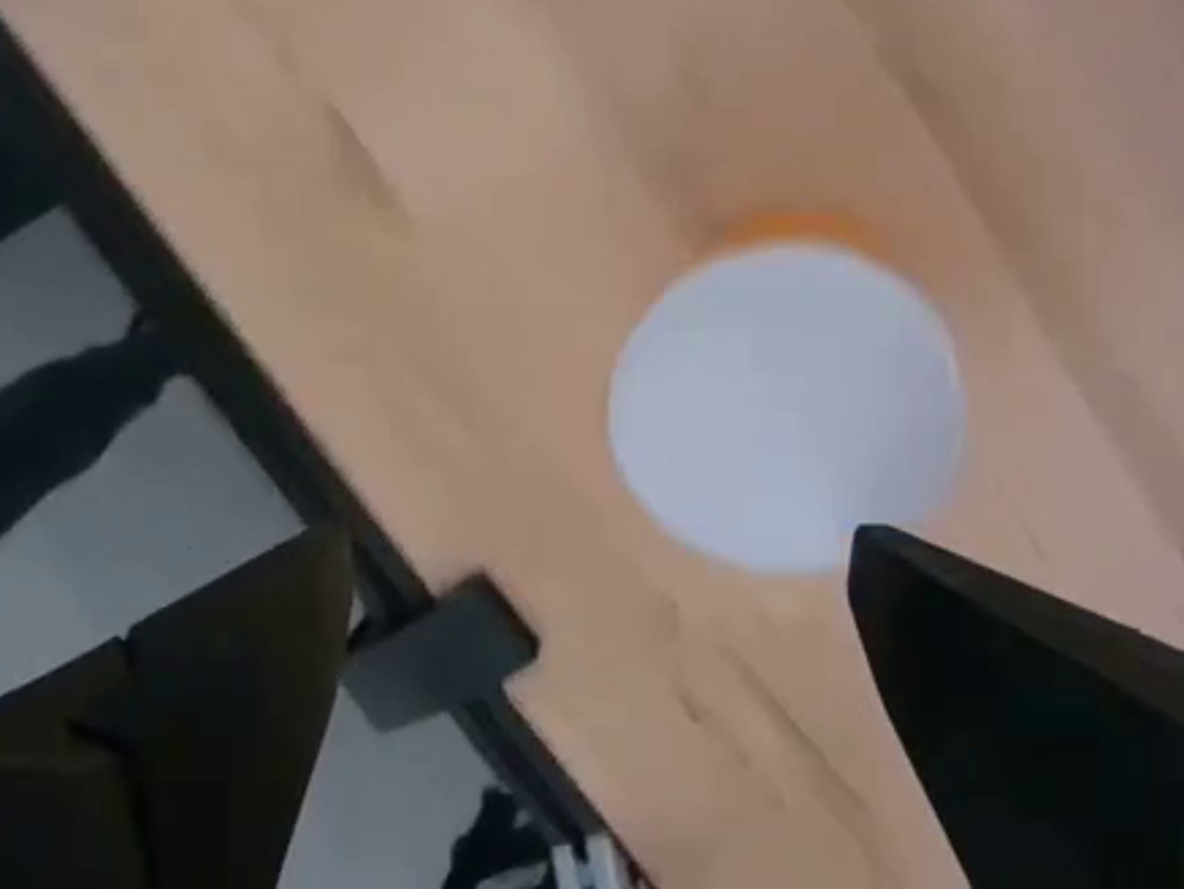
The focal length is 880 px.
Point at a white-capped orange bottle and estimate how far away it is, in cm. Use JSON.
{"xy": [789, 413], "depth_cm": 11.1}
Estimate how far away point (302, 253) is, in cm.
20.0
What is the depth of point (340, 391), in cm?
21.0
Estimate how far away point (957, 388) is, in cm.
10.5
